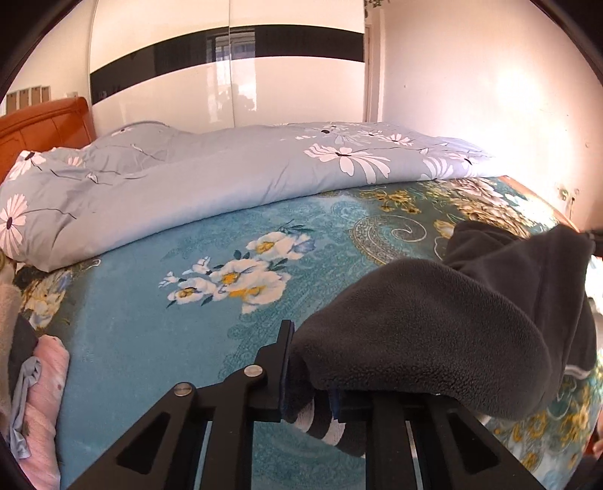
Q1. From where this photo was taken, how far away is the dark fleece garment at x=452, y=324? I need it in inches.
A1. 2.9 in

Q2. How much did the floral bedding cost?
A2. Can't tell from the photo

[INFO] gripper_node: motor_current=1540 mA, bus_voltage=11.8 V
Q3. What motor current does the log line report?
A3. 1540 mA

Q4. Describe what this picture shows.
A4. A black gripper reaches toward a dark fleecy cloth item on a bed with blue floral bedding, with a glossy white wardrobe with a black band behind it.

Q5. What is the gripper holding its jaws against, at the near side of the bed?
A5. A dark grey fleecy cloth item

